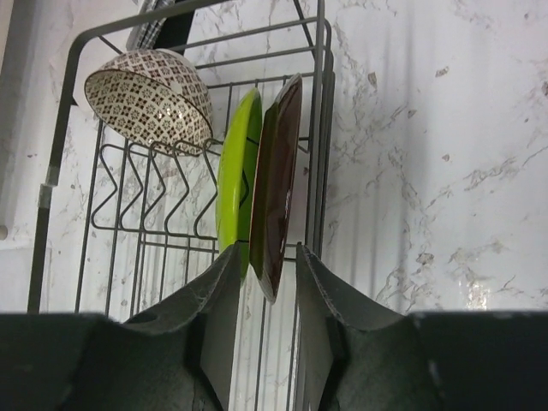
Input: Which is nearer to the camera, would you say: the spot at x=415, y=289 or the spot at x=130, y=184?
Output: the spot at x=415, y=289
Input: Can you estimate how far the spot at x=415, y=289 is from the spot at x=172, y=220?
Output: 26.1 centimetres
Input: distance from the spot at x=253, y=393 to the spot at x=209, y=221?
Output: 17.5 centimetres
Input: depth from camera for the spot at x=209, y=221
Output: 36.0 centimetres
Input: i need the depth for the spot at x=158, y=120
Output: 35.3 centimetres
Input: how far past the spot at x=253, y=393 is the spot at x=172, y=220, depth-wise
Output: 6.6 centimetres
